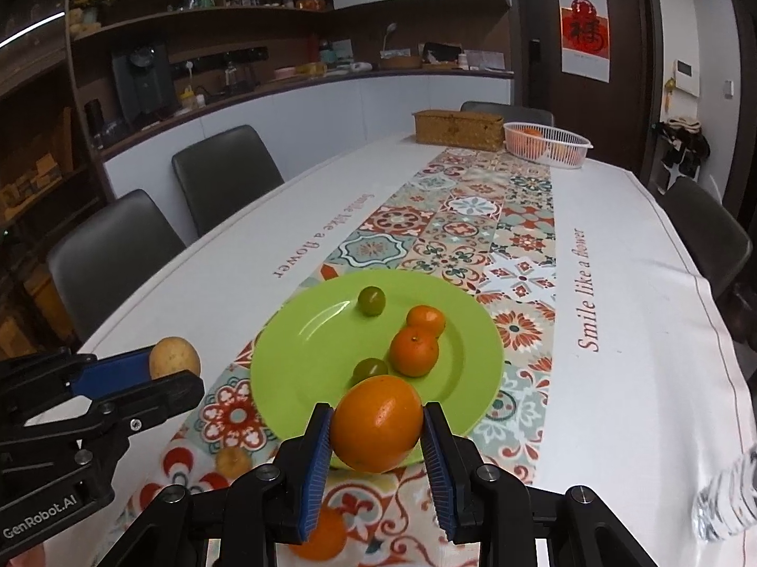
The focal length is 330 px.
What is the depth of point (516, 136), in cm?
71.2
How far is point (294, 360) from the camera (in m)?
0.29
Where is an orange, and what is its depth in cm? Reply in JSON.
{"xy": [376, 423], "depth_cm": 10.3}
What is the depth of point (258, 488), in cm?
6.8
